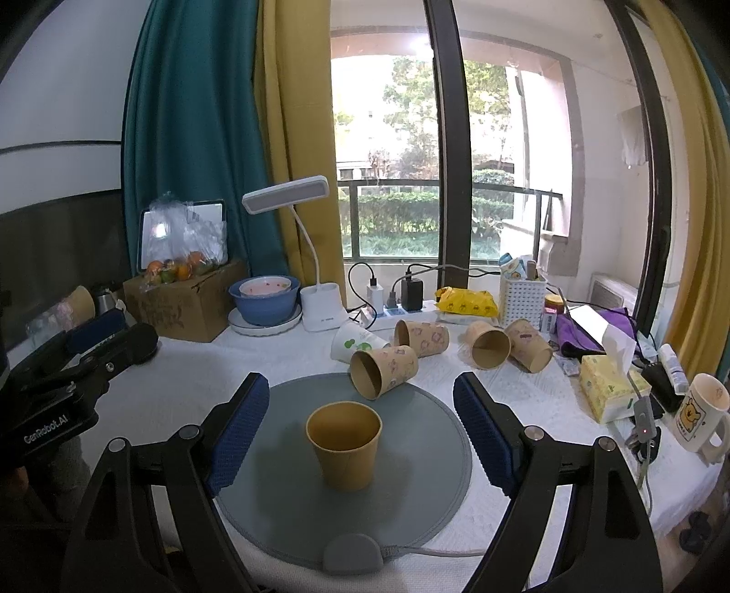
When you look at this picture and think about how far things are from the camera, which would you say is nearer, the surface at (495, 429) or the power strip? The surface at (495, 429)
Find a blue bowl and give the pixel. (265, 299)
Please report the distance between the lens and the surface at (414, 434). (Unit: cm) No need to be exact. About 32 cm
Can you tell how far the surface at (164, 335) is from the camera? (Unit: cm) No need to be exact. About 54 cm
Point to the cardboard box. (183, 306)
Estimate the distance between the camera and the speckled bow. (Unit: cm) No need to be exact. Not found
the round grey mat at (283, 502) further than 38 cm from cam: No
